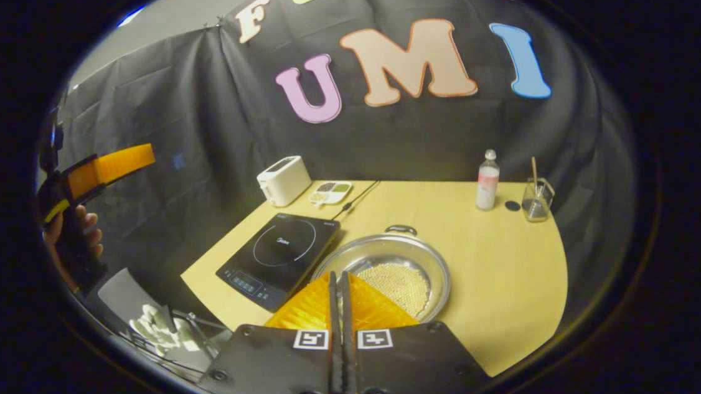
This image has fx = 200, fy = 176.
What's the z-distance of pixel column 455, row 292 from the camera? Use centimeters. approx. 33 centimeters
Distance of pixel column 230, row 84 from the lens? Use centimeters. approx. 73 centimeters
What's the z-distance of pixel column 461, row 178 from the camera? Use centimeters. approx. 66 centimeters
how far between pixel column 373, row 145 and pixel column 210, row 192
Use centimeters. approx. 81 centimeters
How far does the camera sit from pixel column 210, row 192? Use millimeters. approx. 816 millimeters
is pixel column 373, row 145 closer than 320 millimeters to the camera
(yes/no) no
